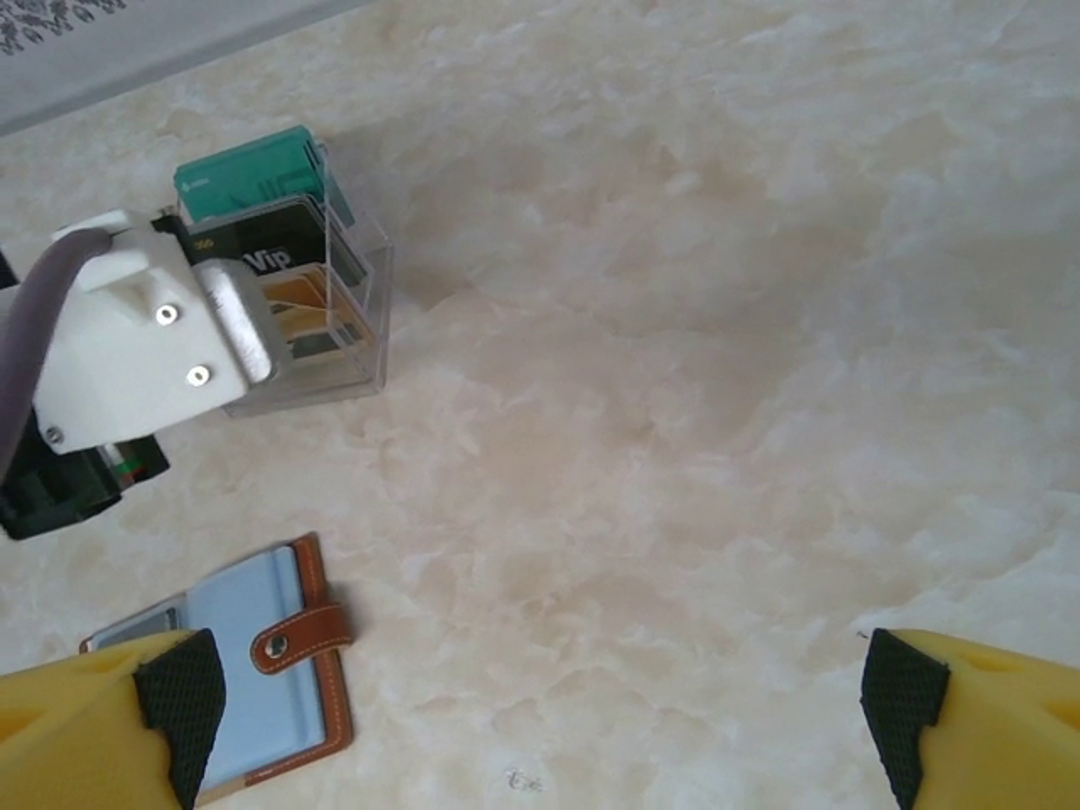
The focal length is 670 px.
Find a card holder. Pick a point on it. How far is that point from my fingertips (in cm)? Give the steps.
Where the fingertips would meet: pixel (544, 662), depth ≈ 9.3 cm
Card holder: pixel (260, 669), depth ≈ 28.7 cm
Forward = object depth − fingertip depth = 28.7 − 9.3 = 19.4 cm
Right of the fingertips ≈ -12.2 cm
Down from the fingertips ≈ 7.6 cm
Distance = √(forward² + right² + down²) = √(19.4² + (-12.2)² + 7.6²) = 24.1 cm
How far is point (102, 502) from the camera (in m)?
0.225
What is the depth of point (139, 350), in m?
0.198
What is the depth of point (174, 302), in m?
0.195
